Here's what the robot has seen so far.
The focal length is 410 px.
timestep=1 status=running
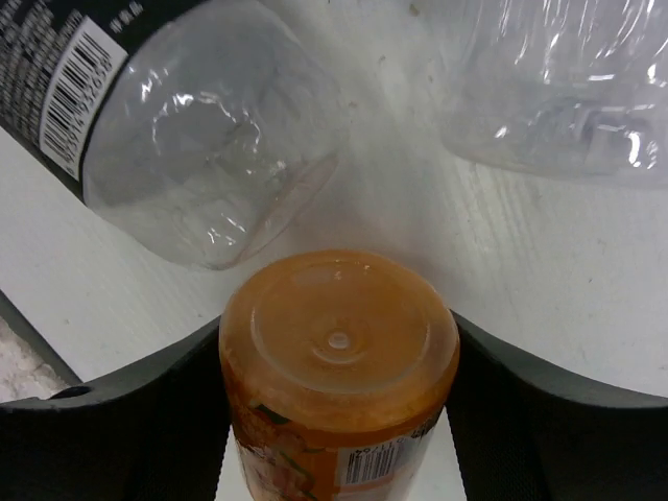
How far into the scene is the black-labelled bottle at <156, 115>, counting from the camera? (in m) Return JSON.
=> {"result_m": 0.075}
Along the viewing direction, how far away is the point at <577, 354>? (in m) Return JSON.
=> {"result_m": 0.162}
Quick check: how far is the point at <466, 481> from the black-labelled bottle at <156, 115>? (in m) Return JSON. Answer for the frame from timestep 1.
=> {"result_m": 0.112}
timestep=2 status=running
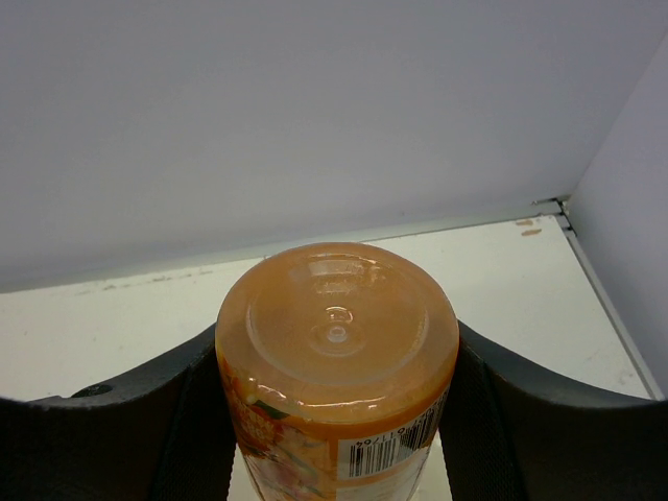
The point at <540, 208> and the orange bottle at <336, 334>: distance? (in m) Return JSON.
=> {"result_m": 0.633}
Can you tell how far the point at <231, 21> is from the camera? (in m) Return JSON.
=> {"result_m": 0.364}
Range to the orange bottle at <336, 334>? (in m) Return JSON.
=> {"result_m": 0.101}
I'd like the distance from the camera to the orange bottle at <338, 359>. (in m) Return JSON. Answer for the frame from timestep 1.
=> {"result_m": 0.096}
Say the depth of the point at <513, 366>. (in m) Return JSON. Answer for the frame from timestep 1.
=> {"result_m": 0.086}
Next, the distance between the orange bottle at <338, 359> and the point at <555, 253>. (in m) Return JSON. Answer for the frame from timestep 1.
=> {"result_m": 0.095}
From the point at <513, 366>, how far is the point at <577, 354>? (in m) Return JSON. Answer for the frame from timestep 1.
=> {"result_m": 0.097}
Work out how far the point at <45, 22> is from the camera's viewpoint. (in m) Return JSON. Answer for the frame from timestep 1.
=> {"result_m": 0.072}
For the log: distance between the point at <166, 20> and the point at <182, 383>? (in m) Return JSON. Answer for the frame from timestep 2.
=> {"result_m": 0.376}
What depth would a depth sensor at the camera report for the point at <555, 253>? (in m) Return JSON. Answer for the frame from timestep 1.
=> {"result_m": 0.146}
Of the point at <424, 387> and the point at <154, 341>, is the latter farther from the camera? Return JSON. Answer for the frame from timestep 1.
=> {"result": true}
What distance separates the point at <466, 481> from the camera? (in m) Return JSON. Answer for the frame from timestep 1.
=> {"result_m": 0.106}
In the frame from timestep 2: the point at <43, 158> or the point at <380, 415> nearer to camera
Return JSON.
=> {"result": "point at <380, 415>"}
